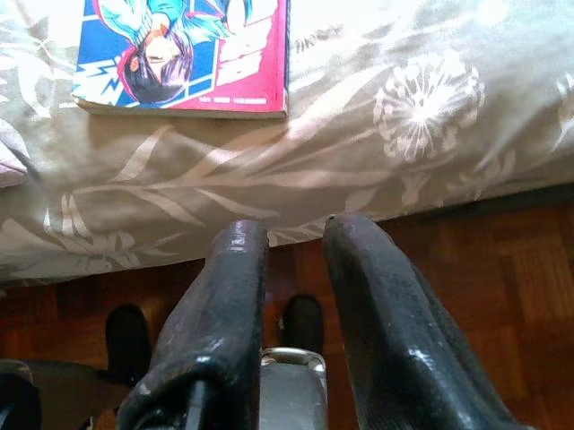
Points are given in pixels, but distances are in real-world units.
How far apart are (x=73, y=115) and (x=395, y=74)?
10.21 inches

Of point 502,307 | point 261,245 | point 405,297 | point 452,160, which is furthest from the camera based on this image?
point 502,307

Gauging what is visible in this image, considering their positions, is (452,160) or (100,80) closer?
(100,80)

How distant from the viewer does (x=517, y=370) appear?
68.3cm

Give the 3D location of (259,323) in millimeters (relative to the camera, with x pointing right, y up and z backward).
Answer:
(-4, -19, -62)

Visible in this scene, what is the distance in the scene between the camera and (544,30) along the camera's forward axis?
10.96 inches

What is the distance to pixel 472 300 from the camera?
0.699 meters

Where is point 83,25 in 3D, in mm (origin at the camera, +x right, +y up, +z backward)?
(-162, 153, -288)

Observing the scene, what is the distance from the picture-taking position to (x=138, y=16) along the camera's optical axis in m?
0.287

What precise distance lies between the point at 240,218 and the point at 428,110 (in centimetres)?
18.8

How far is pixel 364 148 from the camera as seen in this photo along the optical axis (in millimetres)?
304

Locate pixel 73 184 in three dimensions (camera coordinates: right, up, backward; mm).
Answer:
(-174, 24, -295)

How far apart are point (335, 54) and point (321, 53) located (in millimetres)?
12

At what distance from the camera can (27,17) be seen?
291 mm

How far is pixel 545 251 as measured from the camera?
704 millimetres

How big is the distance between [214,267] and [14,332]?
0.849 metres

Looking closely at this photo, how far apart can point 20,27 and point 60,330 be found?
1.987 ft

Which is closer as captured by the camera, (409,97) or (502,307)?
(409,97)

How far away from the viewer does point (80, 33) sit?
0.288 metres

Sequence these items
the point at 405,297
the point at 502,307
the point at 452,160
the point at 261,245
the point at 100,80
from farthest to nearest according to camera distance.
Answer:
the point at 502,307 → the point at 452,160 → the point at 100,80 → the point at 261,245 → the point at 405,297

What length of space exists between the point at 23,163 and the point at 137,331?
0.474m

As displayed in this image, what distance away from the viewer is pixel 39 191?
0.966ft

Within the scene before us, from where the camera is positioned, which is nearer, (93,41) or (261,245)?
(261,245)
